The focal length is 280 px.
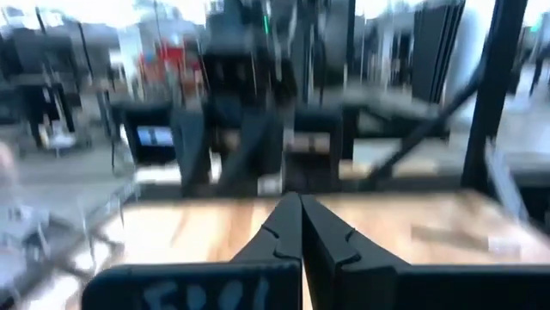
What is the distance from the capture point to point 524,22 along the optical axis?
0.465 meters

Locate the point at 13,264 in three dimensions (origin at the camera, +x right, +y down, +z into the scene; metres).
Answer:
(-0.299, 0.121, 0.312)

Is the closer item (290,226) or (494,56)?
(290,226)

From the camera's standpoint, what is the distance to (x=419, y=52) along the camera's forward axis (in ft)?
12.001

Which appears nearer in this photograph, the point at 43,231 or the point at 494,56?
the point at 43,231

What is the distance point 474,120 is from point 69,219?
2.233 feet

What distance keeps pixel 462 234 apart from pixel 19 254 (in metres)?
0.591

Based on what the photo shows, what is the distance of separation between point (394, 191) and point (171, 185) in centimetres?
46.9

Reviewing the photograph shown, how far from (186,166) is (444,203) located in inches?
20.17

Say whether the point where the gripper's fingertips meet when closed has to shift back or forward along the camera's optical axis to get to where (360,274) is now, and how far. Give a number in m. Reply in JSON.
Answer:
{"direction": "back", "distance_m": 0.059}

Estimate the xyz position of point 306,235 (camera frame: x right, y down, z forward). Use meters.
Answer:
(0.009, 0.024, 0.086)

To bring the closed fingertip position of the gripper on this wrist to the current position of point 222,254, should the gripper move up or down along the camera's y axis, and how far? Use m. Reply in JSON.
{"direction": "down", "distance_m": 0.124}

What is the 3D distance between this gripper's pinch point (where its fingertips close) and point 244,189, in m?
0.469

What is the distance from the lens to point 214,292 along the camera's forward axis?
0.037 m

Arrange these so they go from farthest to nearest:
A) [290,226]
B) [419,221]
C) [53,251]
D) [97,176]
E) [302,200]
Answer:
1. [97,176]
2. [419,221]
3. [53,251]
4. [302,200]
5. [290,226]

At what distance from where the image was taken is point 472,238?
1.382 feet

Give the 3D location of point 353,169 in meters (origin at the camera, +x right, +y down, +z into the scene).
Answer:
(0.183, 0.028, 0.672)

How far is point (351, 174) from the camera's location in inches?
24.27

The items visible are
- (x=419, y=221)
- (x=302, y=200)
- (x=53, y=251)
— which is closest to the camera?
(x=302, y=200)

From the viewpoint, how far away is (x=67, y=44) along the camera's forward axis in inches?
133.48

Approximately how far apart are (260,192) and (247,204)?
1.47 inches

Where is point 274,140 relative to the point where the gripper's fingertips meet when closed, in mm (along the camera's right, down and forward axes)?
(-12, -32, 105)

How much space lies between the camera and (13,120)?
3348 millimetres

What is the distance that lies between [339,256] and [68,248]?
39.7 centimetres

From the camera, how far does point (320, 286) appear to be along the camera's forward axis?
76 millimetres

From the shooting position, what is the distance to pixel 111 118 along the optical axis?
3.515 meters

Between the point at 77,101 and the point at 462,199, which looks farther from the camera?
the point at 77,101
